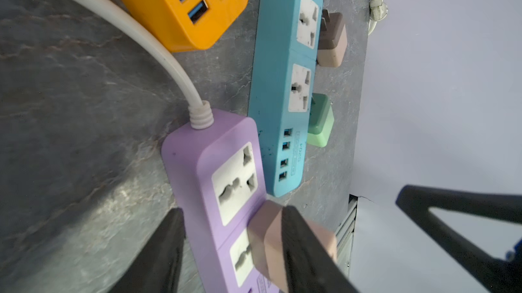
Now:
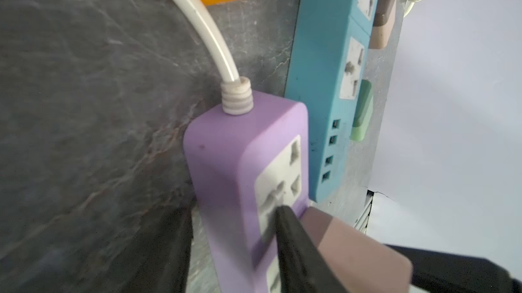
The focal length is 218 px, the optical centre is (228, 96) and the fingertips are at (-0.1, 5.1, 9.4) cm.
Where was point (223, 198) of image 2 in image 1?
[190, 191]
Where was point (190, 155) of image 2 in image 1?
[167, 161]
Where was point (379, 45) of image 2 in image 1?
[334, 64]
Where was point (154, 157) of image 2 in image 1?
[140, 162]
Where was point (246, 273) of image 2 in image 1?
[212, 250]
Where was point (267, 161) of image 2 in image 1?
[221, 162]
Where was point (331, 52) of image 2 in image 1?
[279, 77]
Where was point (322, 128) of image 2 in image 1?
[275, 136]
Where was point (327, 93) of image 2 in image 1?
[278, 108]
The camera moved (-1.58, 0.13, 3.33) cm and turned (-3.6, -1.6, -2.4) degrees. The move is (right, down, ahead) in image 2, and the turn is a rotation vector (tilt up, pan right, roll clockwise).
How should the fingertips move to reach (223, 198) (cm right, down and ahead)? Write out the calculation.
Match in image 1: (190, 191)
Lens distortion: small
Corrected for the turn = (190, 191) rotated by (3.6, 1.6, 2.4) degrees = (194, 173)
Disparity in x = 194 - 223 = -29 px
Pixels from centre = 194 - 228 = -34 px
Depth = (focal length * move right - pixels from centre * move ahead) / disparity = (218 * (-1.58) - (-34) * 3.33) / (-29) = (-344.44 - (-113.22)) / (-29) = -231.22 / (-29) = 8.0 cm
Right of the camera ~ -0.2 cm
Down from the camera ~ 3.5 cm
Offset = (right, down, depth) - fingertips = (-0.2, 3.5, 8.0) - (-0.1, 5.1, 9.4) = (-0.1, -1.6, -1.4) cm
Would the fingertips close on that exact spot? no
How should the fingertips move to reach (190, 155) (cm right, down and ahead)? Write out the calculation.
Match in image 1: (167, 161)
Lens distortion: small
Corrected for the turn = (167, 161) rotated by (3.6, 1.6, 2.4) degrees = (172, 144)
Disparity in x = 172 - 190 = -18 px
Pixels from centre = 172 - 228 = -56 px
Depth = (focal length * move right - pixels from centre * move ahead) / disparity = (218 * (-1.58) - (-56) * 3.33) / (-18) = (-344.44 - (-186.48)) / (-18) = -157.96 / (-18) = 8.8 cm
Right of the camera ~ -1.5 cm
Down from the camera ~ 2.2 cm
Offset = (right, down, depth) - fingertips = (-1.5, 2.2, 8.8) - (-0.1, 5.1, 9.4) = (-1.4, -2.9, -0.6) cm
Would the fingertips close on that exact spot? no
